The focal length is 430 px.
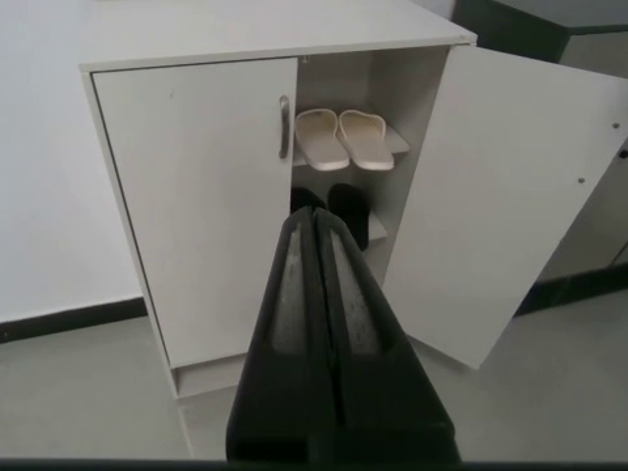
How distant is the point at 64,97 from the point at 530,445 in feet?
3.968

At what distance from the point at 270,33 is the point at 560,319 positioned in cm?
117.5

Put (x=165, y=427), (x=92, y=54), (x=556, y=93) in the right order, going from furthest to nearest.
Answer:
(x=165, y=427)
(x=556, y=93)
(x=92, y=54)

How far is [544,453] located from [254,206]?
2.826ft

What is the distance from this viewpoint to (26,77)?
675mm

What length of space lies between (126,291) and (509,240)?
869 mm

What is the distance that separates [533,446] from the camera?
1.011 m

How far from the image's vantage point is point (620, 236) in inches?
46.36

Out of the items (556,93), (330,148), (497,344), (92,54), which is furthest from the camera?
(497,344)

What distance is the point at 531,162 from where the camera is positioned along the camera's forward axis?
650mm

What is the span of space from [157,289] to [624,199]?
3.438 ft

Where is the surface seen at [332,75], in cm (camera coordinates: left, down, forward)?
(-3.6, -31.9, 86.7)

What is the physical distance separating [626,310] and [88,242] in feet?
4.900

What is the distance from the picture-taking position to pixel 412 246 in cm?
83.6

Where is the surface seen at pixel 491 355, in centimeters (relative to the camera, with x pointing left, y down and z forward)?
(-46.1, 31.4, 116.2)

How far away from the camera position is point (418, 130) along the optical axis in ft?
2.430

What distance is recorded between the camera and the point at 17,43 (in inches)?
25.32

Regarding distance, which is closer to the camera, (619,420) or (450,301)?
(450,301)

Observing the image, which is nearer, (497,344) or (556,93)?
(556,93)

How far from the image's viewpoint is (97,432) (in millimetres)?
893

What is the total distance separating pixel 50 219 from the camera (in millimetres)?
854

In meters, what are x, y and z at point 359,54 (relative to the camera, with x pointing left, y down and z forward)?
(-0.086, -0.353, 0.852)

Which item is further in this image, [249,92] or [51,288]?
[51,288]
